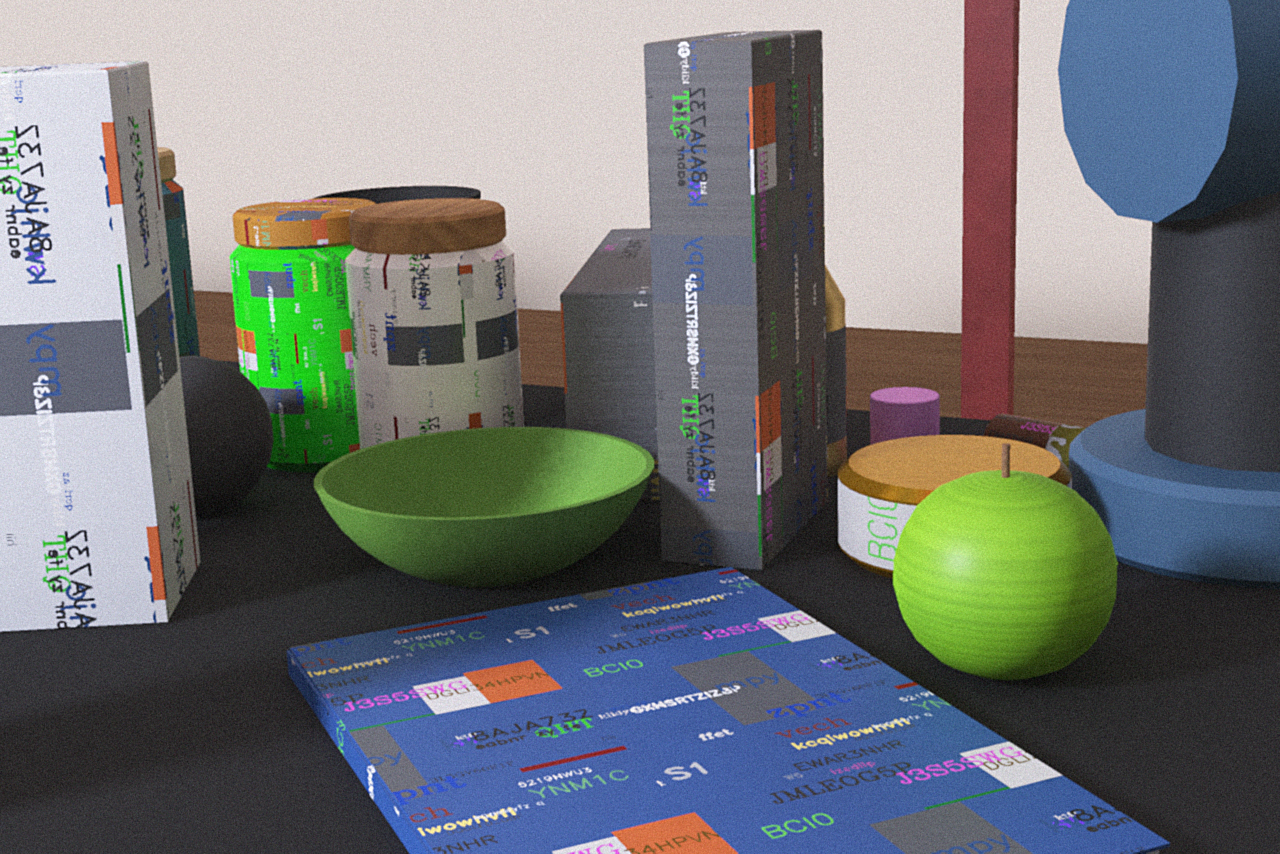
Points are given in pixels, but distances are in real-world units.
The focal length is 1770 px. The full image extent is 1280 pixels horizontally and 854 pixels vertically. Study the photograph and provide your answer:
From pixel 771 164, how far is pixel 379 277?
17.9 centimetres

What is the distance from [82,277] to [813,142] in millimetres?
274

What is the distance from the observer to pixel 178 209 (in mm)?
879

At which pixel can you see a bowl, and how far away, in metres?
[485,488], 0.714 metres

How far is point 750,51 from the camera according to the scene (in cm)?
60.3

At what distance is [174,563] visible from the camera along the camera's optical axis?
635 mm

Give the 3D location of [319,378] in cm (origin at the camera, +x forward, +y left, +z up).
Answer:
(78.9, 14.3, 2.2)

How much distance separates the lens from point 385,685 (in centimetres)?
53.4

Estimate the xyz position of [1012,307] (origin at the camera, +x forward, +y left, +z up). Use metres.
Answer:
(2.482, -0.521, 0.167)

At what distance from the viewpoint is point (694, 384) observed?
2.103 ft

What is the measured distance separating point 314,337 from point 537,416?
0.146m

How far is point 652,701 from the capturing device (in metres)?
0.515

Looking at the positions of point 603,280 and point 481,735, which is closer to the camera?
point 481,735

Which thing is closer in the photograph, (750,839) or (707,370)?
(750,839)

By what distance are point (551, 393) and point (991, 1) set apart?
1624mm

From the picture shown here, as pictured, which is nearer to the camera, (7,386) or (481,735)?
(481,735)

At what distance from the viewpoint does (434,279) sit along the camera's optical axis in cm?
71.5

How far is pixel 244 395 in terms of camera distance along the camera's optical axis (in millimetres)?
727
